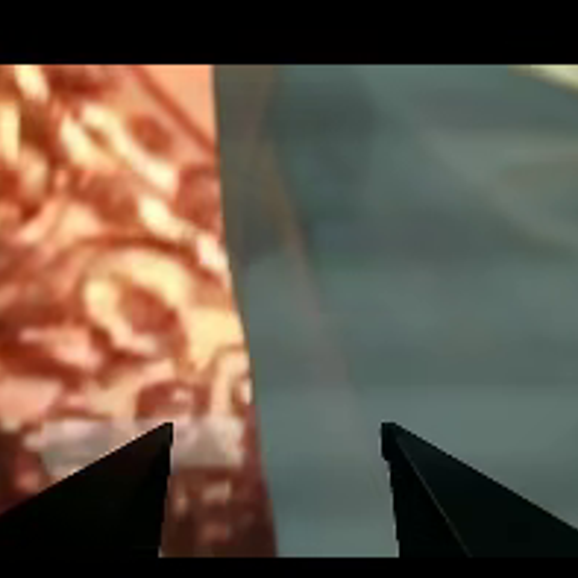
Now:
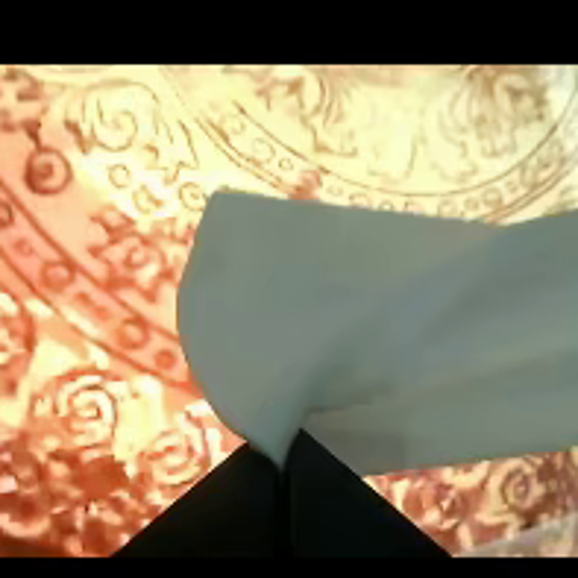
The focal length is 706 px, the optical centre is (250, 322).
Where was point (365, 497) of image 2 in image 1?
on the gripper
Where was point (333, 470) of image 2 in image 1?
on the gripper
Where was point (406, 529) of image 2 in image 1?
on the gripper
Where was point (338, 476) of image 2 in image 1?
on the gripper
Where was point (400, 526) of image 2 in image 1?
on the gripper
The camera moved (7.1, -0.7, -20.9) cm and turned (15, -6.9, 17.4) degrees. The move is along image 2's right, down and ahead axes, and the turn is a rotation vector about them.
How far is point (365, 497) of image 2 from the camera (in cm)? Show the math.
Same point in image 1: it moves with the camera, so can't triangulate
Estimated depth ≈ 12.8 cm
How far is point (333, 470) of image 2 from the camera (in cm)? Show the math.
Same point in image 1: it moves with the camera, so can't triangulate
Estimated depth ≈ 14.0 cm
